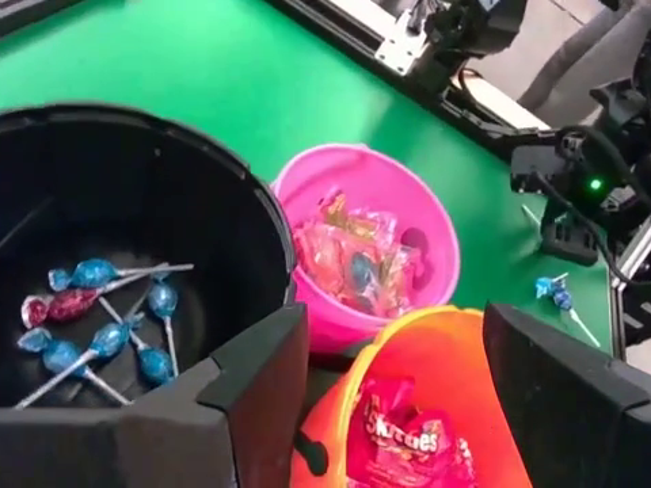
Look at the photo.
To drag the black bucket at (x=68, y=183) across to the blue lollipop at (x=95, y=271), does it go up or down in the image? down
Does 6 cm of forward motion undershoot the red candy packet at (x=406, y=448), in terms of where the gripper's fingertips end up? yes
Horizontally in the photo, is the path from the red candy packet to the blue lollipop to the right or to the left? left
If the gripper's fingertips can travel only 40 cm, is the pink bucket at (x=381, y=187) out of reach? no
Given the black bucket at (x=68, y=183), is the red candy packet left or right of it in the image? right
Would 11 cm of travel straight ahead put the fingertips further forward than the blue lollipop? no
can you tell me if the blue lollipop is down or up from the red candy packet in the picture? up
